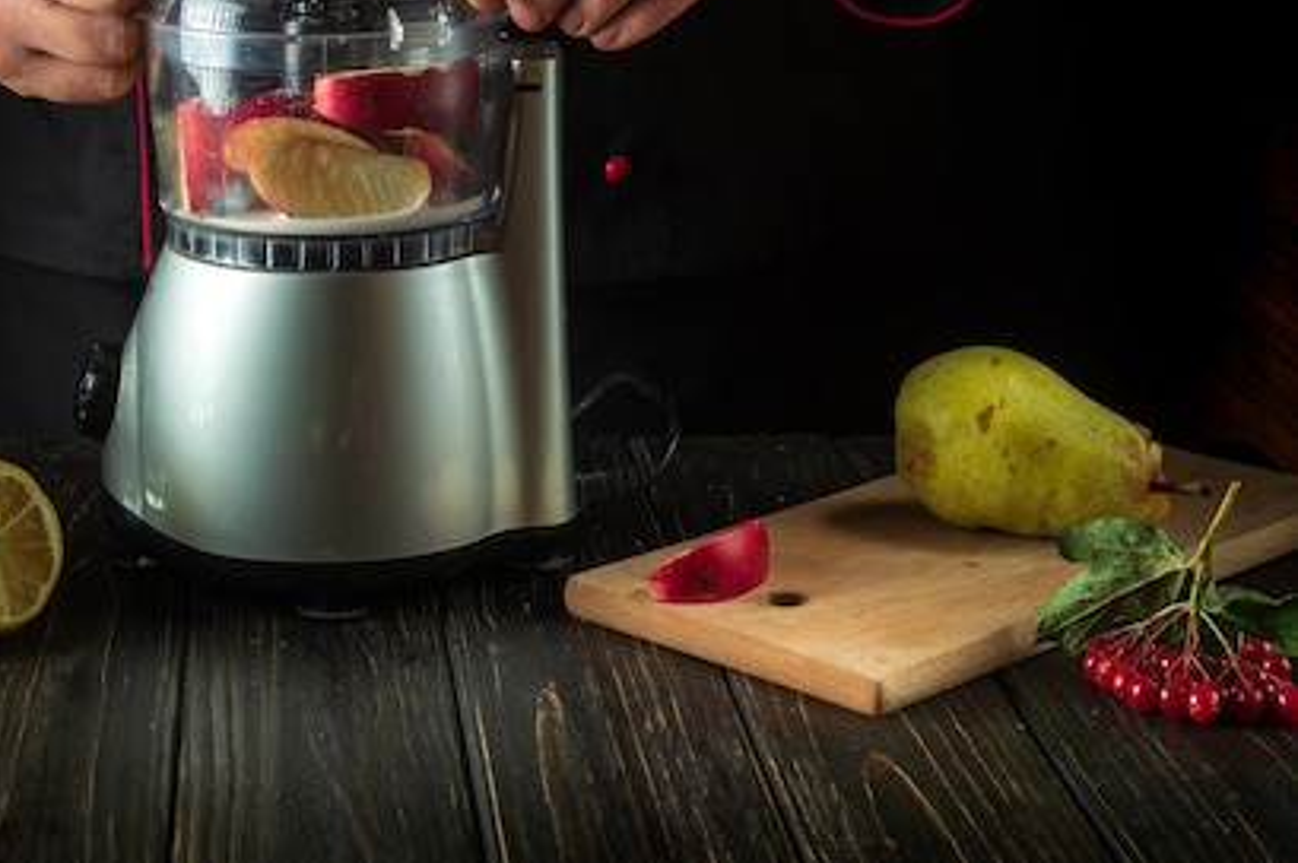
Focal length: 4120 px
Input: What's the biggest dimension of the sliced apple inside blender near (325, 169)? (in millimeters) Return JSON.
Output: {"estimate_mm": 71}
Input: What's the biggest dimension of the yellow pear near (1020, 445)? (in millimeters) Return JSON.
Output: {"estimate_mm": 99}
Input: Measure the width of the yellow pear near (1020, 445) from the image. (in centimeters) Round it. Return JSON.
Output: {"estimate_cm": 6}
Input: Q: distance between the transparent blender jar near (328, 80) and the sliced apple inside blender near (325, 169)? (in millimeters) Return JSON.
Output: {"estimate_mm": 30}
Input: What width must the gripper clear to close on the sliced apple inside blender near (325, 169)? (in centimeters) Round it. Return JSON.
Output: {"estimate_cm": 3}
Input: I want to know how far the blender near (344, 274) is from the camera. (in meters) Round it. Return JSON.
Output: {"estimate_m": 1.39}
